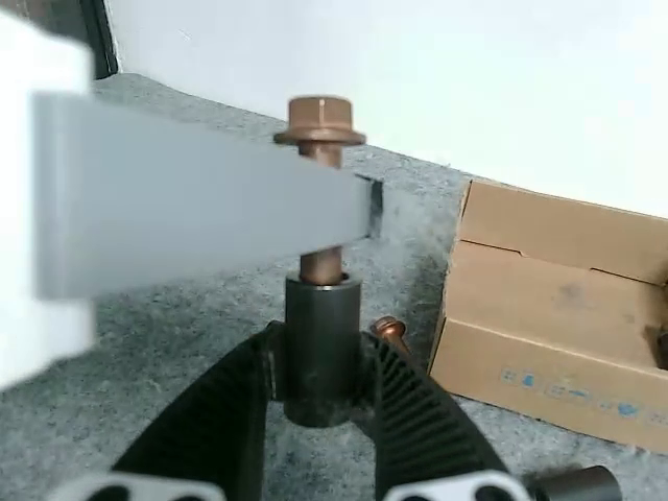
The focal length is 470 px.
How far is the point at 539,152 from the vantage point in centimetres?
43.5

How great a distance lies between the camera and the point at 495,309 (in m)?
0.307

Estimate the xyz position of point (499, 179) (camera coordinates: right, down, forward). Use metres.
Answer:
(0.151, -0.071, 0.465)

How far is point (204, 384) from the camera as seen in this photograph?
98 millimetres

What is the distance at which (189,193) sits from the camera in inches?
2.65

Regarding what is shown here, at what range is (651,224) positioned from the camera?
31.3cm

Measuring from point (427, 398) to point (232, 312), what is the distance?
0.719 feet

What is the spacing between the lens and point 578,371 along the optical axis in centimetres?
21.4

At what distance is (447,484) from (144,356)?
23.5 centimetres

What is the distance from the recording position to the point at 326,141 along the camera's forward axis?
4.08 inches

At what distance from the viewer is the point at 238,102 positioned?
0.596 m

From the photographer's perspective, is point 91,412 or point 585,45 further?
point 585,45

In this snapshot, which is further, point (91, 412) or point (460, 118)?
point (460, 118)

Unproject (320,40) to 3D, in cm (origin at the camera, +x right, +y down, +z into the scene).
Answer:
(-2.7, -22.2, 49.6)

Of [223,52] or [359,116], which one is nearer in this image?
[359,116]

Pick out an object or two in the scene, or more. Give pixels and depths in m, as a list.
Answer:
- dark sleeve (318, 349): 0.110 m

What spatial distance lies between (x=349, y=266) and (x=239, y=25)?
36.0cm

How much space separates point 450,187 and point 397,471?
391mm
